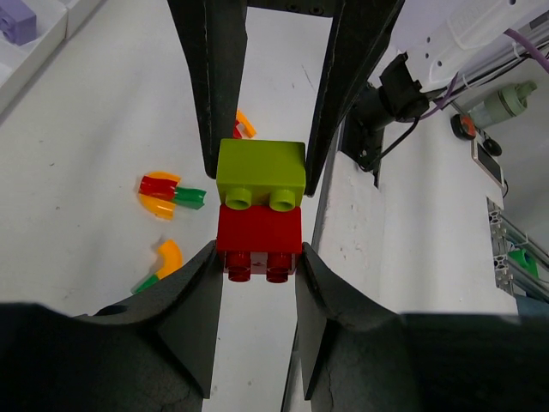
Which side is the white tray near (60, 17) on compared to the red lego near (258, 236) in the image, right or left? Left.
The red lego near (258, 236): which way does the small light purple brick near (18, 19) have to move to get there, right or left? Right.
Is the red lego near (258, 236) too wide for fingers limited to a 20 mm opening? Yes.
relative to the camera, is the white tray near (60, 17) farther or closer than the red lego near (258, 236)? Farther.
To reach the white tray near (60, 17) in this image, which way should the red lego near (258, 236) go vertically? Up.
